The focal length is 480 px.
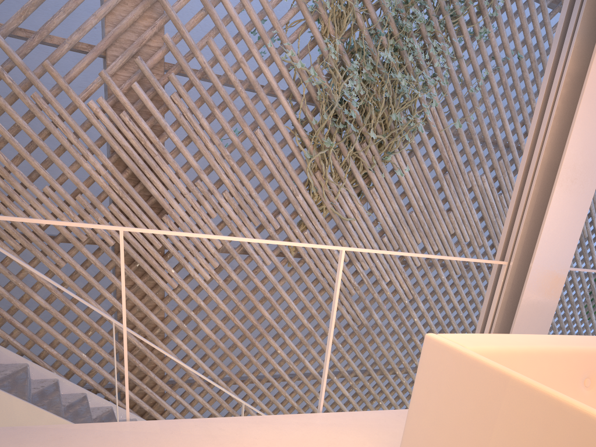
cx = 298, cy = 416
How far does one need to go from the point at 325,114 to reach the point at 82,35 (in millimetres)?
1129

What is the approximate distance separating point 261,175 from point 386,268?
3.25ft

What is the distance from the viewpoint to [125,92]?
213 cm

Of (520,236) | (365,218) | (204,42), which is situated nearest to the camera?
(520,236)

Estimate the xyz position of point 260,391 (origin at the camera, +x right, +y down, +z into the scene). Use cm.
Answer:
(-36, -24, 464)

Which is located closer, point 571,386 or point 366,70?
point 571,386

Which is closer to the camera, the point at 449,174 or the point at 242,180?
the point at 242,180

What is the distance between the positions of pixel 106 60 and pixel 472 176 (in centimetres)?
217

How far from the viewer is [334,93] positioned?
2407mm

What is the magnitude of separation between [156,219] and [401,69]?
1517 mm

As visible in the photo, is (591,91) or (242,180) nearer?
(591,91)

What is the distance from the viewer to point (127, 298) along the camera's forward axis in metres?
2.49

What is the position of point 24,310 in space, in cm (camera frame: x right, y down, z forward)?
(-129, -50, 225)

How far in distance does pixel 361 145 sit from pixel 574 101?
1.53 metres

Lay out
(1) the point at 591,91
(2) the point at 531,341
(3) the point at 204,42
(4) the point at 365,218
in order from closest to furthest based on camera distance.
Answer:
(2) the point at 531,341
(1) the point at 591,91
(3) the point at 204,42
(4) the point at 365,218

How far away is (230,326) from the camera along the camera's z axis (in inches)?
168

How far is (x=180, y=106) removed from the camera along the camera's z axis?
219 centimetres

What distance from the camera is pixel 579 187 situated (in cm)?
135

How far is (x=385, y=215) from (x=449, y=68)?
80 cm

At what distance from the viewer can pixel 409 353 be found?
135 inches

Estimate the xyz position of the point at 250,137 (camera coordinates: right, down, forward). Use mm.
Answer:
(-236, -1386, 2380)

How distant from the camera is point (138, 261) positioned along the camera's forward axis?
7.83 feet

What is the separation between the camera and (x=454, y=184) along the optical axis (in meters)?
3.02
